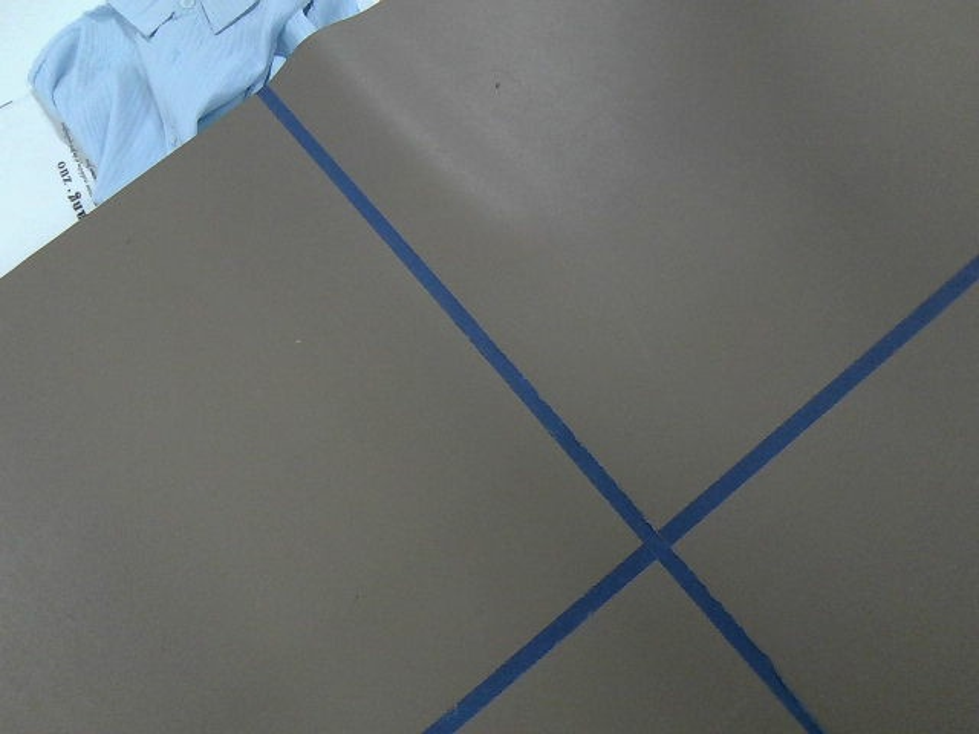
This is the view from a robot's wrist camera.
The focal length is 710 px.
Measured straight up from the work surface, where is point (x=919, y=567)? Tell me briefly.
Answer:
It's 0.0 centimeters up.
